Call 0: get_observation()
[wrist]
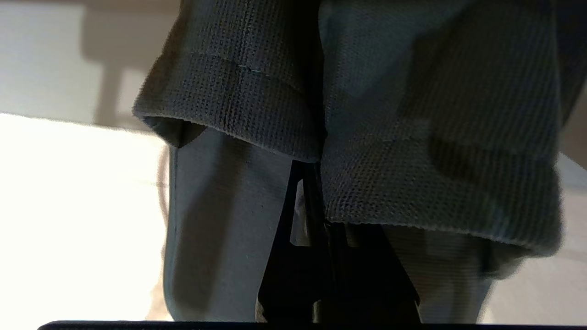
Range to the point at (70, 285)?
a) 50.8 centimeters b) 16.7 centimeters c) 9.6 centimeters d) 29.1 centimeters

d

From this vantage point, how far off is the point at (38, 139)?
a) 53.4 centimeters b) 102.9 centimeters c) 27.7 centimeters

c

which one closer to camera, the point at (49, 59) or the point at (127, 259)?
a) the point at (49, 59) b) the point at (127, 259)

a

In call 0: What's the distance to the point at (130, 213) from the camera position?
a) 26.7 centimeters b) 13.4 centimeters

a

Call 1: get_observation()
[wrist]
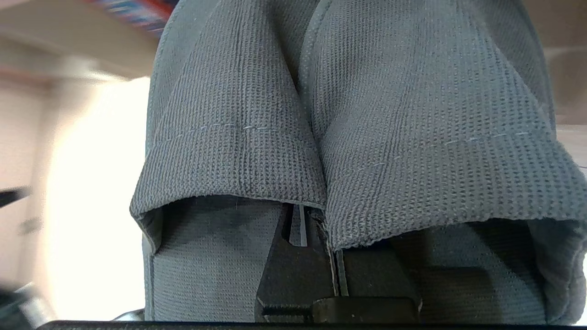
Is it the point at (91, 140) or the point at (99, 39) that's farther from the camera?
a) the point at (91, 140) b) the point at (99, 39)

a

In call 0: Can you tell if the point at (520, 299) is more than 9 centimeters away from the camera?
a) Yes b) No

a

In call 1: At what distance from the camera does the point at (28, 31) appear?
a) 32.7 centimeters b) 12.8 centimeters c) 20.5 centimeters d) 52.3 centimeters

d

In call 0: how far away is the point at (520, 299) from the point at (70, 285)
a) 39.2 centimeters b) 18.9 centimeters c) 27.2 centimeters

a

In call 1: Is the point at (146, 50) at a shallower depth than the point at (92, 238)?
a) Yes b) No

a

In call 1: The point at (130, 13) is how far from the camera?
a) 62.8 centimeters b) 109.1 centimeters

a

